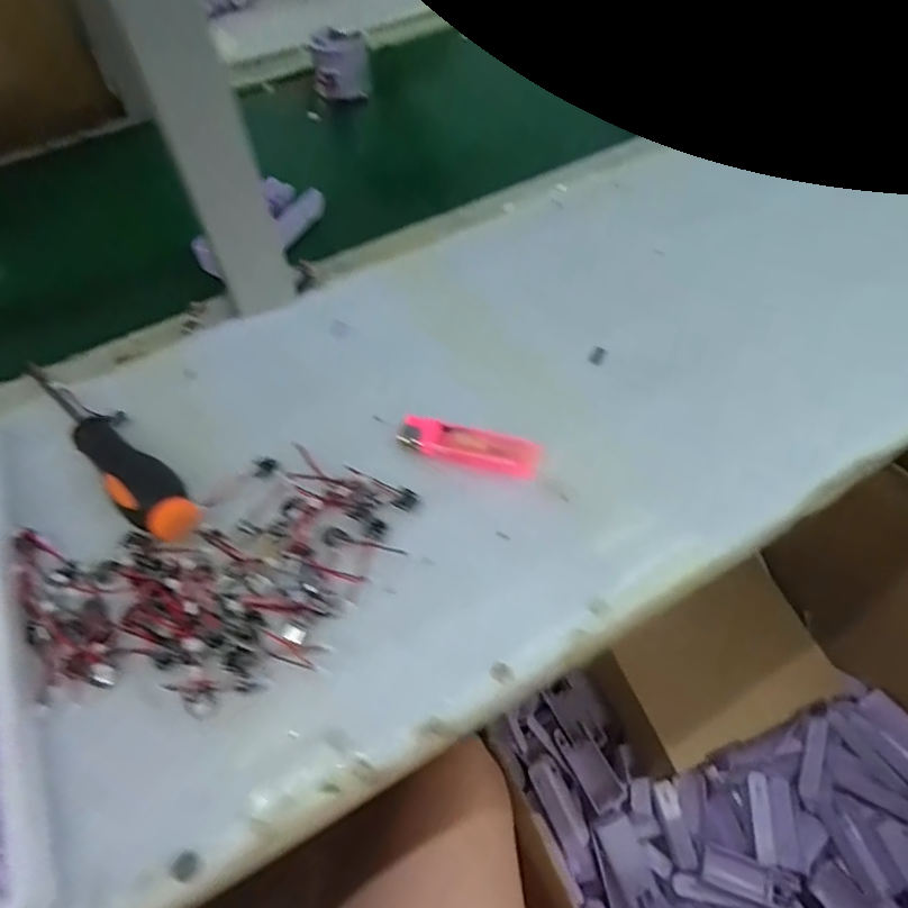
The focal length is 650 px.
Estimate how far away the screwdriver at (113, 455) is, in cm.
36.7
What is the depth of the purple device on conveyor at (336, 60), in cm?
64.6
